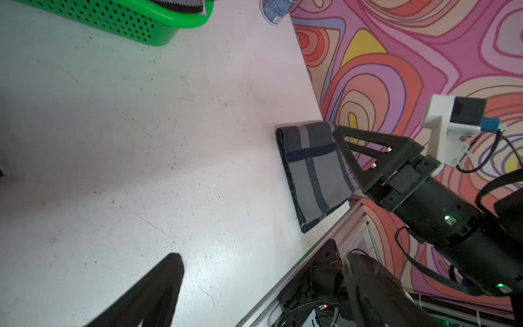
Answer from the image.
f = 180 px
**Question:** Sideways, where's the bright green basket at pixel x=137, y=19 compared to the fingertips? Roughly is fine.
**Answer:** left by 6in

**Question:** Is moving up or moving down in the wrist cam view what aims the gripper at the bright green basket?
**Answer:** up

**Question:** How far forward must the end effector still travel before its fingertips draw even with the bright green basket? Roughly is fine.
**Answer:** 8in

